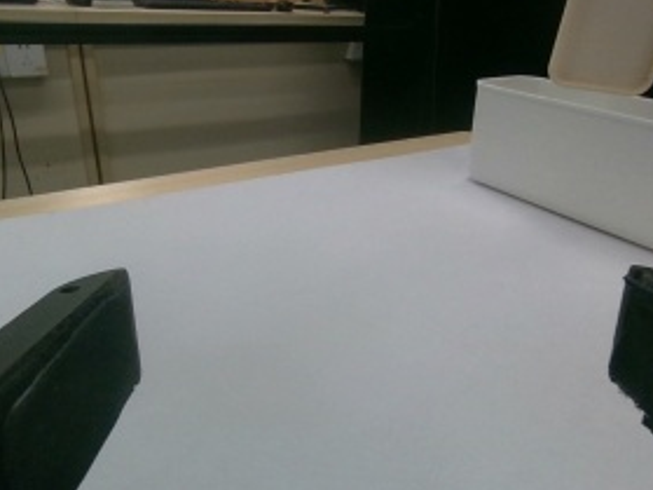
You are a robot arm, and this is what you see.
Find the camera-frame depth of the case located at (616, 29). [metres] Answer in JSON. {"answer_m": 0.394}
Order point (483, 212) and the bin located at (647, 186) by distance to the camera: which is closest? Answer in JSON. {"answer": "bin located at (647, 186)"}
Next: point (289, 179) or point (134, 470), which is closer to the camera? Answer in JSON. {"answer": "point (134, 470)"}
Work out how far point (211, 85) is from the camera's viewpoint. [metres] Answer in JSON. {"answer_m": 1.572}
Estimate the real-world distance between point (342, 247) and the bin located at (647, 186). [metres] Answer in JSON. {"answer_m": 0.229}
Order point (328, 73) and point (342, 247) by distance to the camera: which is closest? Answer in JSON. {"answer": "point (342, 247)"}
